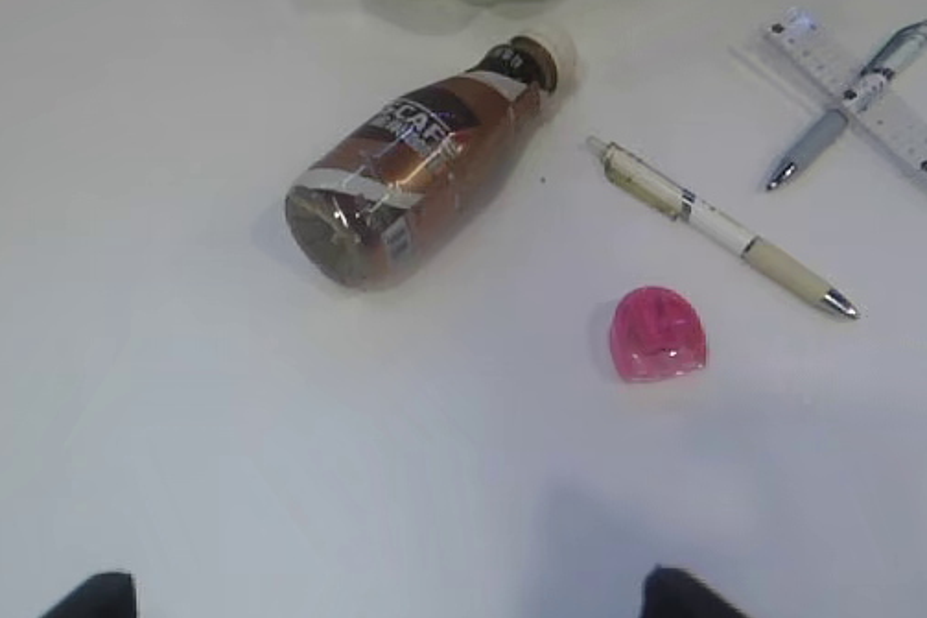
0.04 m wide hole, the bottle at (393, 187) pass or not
No

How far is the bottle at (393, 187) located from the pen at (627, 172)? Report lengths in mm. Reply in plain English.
The bottle at (393, 187) and the pen at (627, 172) sit about 127 mm from each other.

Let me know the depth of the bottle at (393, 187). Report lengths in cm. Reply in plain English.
The bottle at (393, 187) lies at roughly 38.9 cm from the camera.

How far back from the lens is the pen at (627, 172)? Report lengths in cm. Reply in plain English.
The pen at (627, 172) lies at roughly 44.1 cm from the camera.

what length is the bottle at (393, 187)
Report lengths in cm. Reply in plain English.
The object referred to as the bottle at (393, 187) is roughly 16.9 cm long.

